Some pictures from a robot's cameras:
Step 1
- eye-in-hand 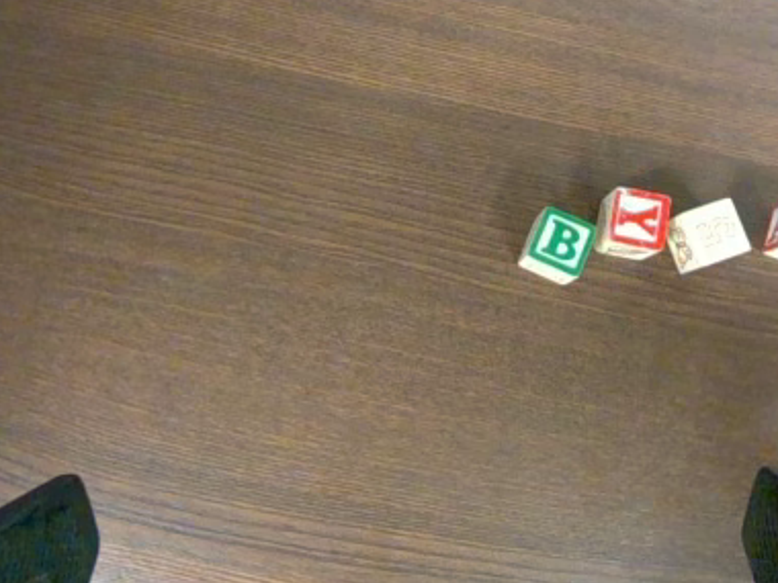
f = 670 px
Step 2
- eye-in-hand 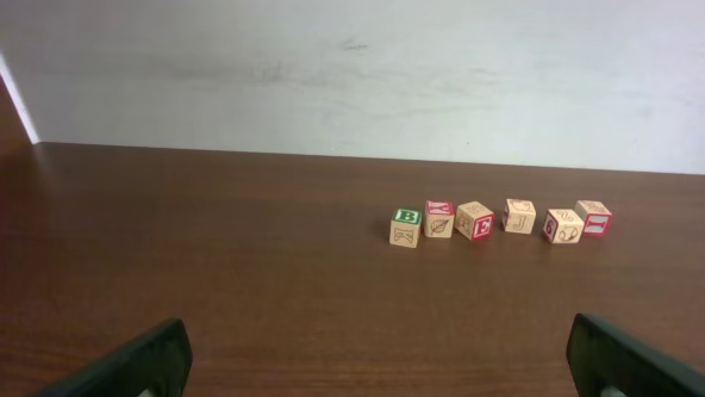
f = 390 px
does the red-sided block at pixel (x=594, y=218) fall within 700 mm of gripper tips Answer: yes
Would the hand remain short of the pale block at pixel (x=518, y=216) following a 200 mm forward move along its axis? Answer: yes
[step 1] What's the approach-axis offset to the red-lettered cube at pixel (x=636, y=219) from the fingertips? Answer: about 258 mm
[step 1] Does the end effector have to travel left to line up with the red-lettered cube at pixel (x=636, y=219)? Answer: no
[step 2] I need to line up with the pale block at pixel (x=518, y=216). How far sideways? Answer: right: 157 mm
